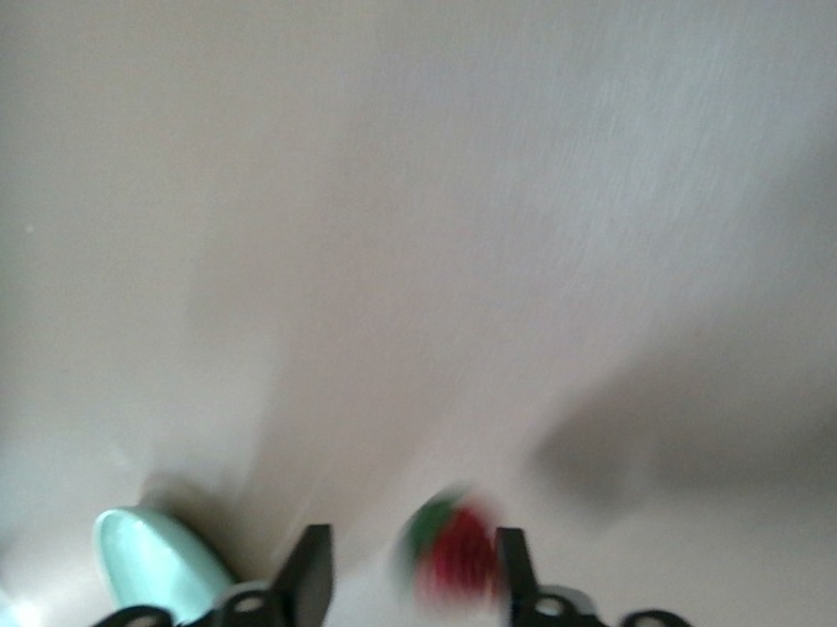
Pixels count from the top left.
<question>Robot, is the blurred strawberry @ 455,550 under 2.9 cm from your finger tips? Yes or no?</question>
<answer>Yes.</answer>
